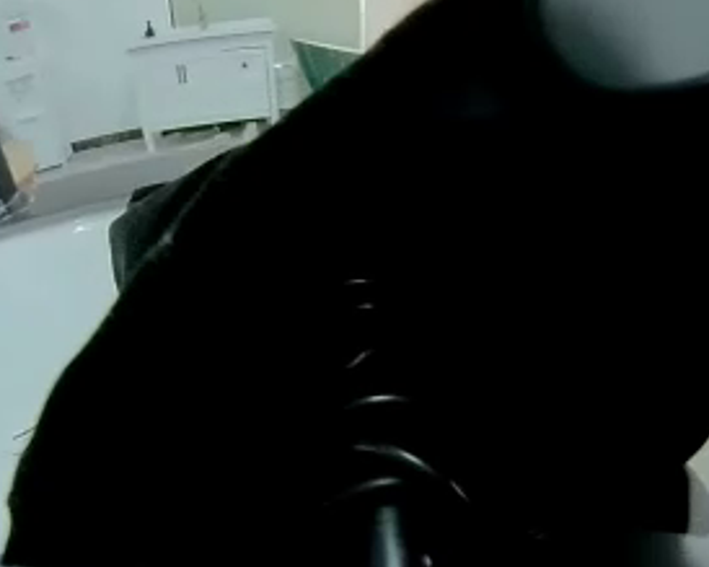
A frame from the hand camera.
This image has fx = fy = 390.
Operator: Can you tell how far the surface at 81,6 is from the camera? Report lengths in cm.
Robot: Close to 228.5 centimeters.
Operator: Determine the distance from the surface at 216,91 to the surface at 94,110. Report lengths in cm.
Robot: Straight line: 111.4 centimeters.
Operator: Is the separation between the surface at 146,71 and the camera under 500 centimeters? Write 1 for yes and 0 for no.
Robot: 1
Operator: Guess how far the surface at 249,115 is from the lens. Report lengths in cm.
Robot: That's 279.0 centimeters.
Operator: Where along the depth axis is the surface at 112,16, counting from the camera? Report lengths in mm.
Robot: Maybe 2417 millimeters.
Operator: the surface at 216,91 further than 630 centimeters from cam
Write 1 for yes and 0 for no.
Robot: 0
